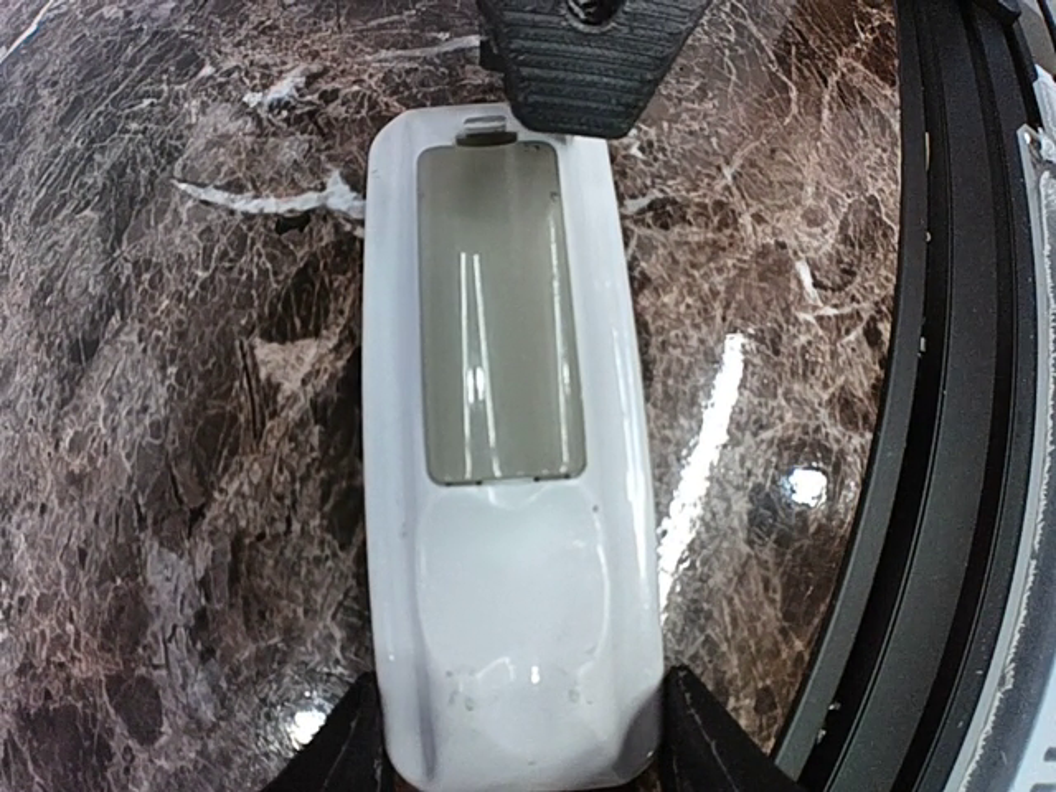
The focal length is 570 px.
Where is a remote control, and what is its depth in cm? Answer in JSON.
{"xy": [497, 627], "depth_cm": 8.1}
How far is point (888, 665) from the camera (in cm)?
9.8
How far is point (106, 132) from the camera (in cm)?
12.5
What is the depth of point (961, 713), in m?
0.094
